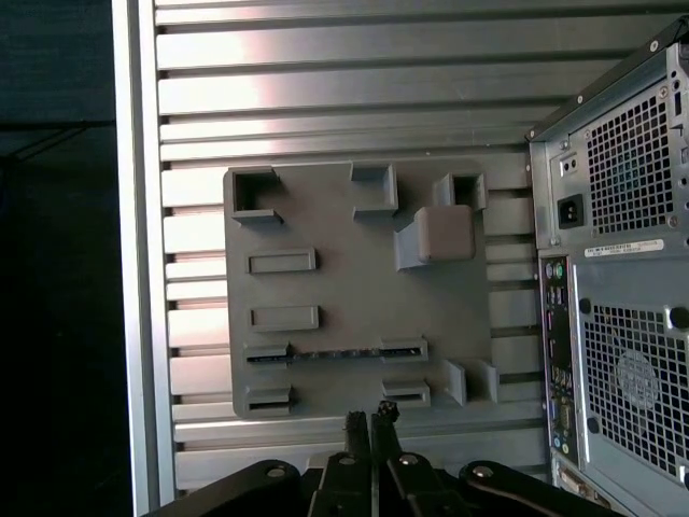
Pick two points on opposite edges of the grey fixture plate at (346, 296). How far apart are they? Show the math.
Physical size ≈ 21.7 cm
Edge pixels: (228, 295), (487, 280)
Size in pixels = √((487 - 228)² + (295 - 280)²) = 259 px
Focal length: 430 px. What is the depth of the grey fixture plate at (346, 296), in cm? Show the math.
Distance = focal length × physical size / size in pixels = 430 × 21.7 / 259 = 36.0 cm
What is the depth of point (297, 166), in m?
0.36
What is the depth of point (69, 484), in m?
1.17
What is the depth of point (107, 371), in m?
1.17
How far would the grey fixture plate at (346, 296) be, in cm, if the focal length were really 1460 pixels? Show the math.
Distance = focal length × physical size / size in pixels = 1460 × 21.7 / 259 = 122.3 cm
